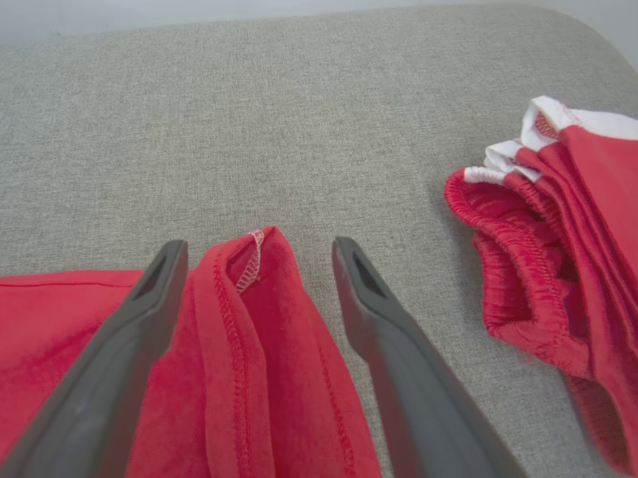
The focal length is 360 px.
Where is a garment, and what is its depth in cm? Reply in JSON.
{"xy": [601, 203], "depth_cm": 13.2}
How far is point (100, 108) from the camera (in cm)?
21.7
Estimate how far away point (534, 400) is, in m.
0.15
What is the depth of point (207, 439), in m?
0.13
